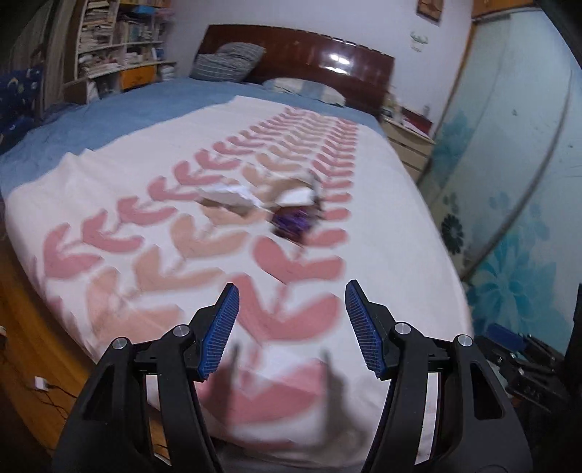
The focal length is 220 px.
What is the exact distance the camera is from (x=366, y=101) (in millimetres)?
1604

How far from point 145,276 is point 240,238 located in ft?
0.399

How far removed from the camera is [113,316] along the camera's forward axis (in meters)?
0.134

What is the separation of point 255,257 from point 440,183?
5.867ft

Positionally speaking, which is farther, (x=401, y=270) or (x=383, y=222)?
(x=383, y=222)

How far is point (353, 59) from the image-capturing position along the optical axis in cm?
144.8

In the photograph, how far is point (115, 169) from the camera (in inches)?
13.31

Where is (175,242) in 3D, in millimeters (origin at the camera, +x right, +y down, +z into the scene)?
(-138, 10, 245)

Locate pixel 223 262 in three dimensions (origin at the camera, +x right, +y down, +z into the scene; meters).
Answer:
(-0.071, 0.030, 0.229)

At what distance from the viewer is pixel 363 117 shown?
134.6cm

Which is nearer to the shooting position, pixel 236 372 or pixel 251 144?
pixel 236 372

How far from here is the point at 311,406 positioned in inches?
4.72

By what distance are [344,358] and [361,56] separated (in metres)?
2.152

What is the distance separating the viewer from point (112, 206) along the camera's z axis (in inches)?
10.23

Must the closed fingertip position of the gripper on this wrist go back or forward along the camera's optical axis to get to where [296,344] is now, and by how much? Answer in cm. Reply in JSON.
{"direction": "forward", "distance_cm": 2.6}

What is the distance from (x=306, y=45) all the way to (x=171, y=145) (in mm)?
1792

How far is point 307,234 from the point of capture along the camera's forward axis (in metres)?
0.292

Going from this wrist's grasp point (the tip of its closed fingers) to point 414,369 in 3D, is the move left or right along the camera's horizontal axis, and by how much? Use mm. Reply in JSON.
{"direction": "right", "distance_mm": 39}

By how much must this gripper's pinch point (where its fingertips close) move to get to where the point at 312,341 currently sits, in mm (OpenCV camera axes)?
(17, 49, 31)

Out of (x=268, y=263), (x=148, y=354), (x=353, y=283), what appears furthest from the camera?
(x=268, y=263)

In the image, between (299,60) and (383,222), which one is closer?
(383,222)

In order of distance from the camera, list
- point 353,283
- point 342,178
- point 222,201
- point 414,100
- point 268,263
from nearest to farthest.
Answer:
point 353,283, point 268,263, point 222,201, point 342,178, point 414,100

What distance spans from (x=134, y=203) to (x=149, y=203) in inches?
1.05

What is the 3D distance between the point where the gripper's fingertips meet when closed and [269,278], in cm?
8.8

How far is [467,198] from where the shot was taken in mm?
1073

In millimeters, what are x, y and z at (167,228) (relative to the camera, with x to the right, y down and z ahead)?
(-159, -8, 261)

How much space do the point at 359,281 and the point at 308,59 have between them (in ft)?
6.589
